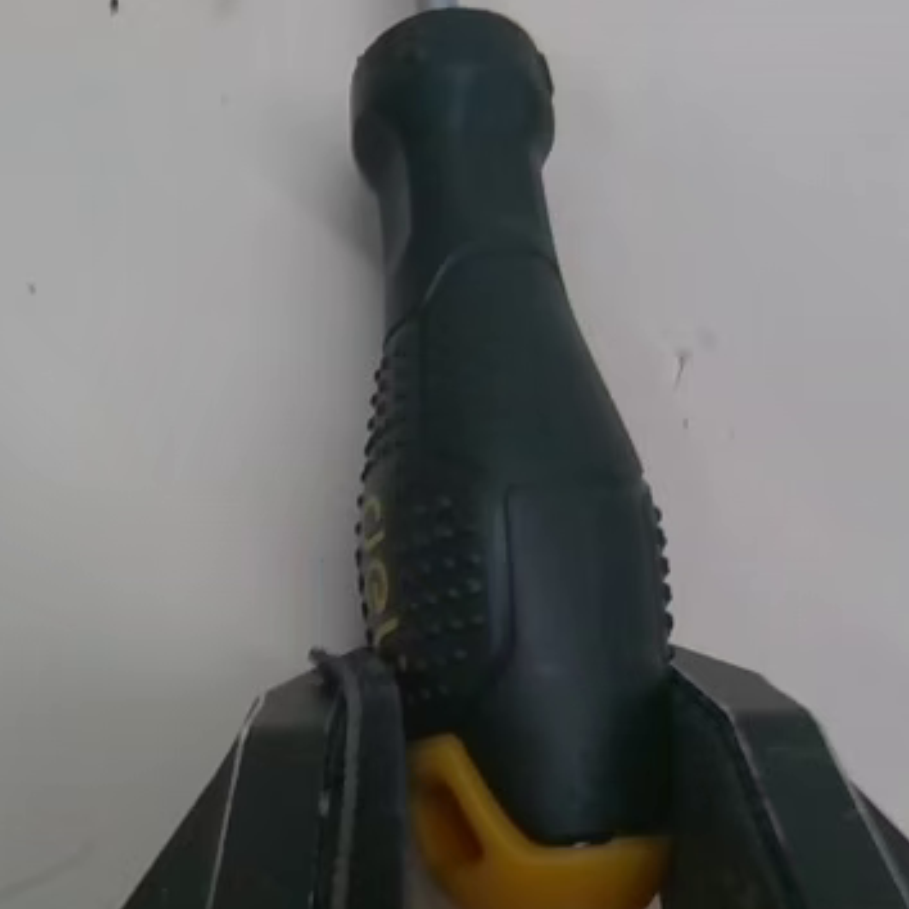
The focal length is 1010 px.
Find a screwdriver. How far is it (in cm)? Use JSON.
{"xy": [512, 563], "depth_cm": 8.3}
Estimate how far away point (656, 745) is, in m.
0.082
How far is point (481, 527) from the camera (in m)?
0.084
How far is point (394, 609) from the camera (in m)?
0.089
